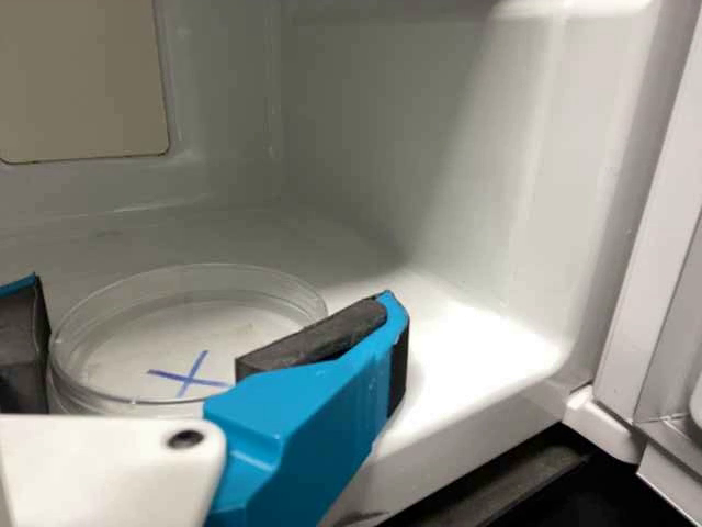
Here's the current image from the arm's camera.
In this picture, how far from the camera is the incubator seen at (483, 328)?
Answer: 215 millimeters.
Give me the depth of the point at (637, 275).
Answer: 175 millimeters.
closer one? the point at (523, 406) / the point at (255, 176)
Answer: The point at (523, 406).
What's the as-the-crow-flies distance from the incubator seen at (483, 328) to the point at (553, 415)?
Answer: 46 millimeters.
